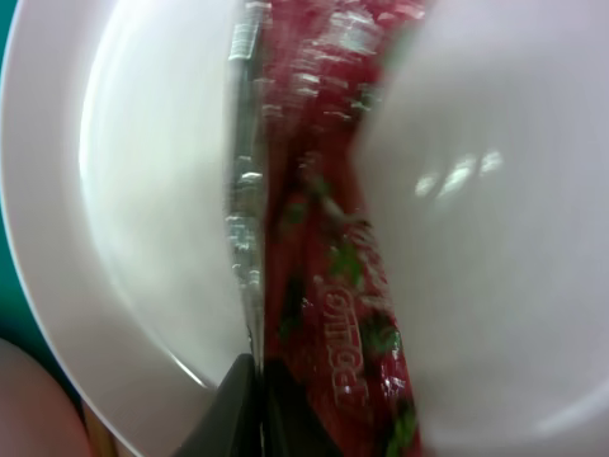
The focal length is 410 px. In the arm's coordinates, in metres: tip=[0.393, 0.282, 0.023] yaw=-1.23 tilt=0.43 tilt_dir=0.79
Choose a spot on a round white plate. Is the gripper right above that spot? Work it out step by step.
Round white plate: at (514, 158)
Going straight down, the gripper lands at: (273, 346)
Error right in the picture ≈ 0.059 m
Error up in the picture ≈ 0.051 m
Picture right, in the arm's axes = (cos(yaw), sin(yaw)) = (cos(-1.23), sin(-1.23)) = (0.334, -0.942)
Picture up, in the arm's axes = (-sin(yaw), cos(yaw)) = (0.942, 0.334)
Move = error right × picture right + error up × picture up = 0.059 × (0.334, -0.942) + 0.051 × (0.942, 0.334) = (0.068, -0.039) m
New position = tip + move = (0.393, 0.282) + (0.068, -0.039) = (0.461, 0.243) m
Distance to move = √(0.068² + (-0.039)²) = 0.078 m
Lined up (within 0.02 m)? 0.078 ≥ 0.02, so no
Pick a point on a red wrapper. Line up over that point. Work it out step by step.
Red wrapper: at (331, 328)
Going straight down, the gripper lands at: (273, 346)
Error right in the picture ≈ 0.016 m
Error up in the picture ≈ 0.009 m
Picture right, in the arm's axes = (cos(yaw), sin(yaw)) = (cos(-1.23), sin(-1.23)) = (0.334, -0.942)
Picture up, in the arm's axes = (-sin(yaw), cos(yaw)) = (0.942, 0.334)
Move = error right × picture right + error up × picture up = 0.016 × (0.334, -0.942) + 0.009 × (0.942, 0.334) = (0.014, -0.012) m
New position = tip + move = (0.393, 0.282) + (0.014, -0.012) = (0.407, 0.270) m
Distance to move = √(0.014² + (-0.012)²) = 0.018 m
Lined up before the move (within 0.02 m)? 0.018 < 0.02, so yes
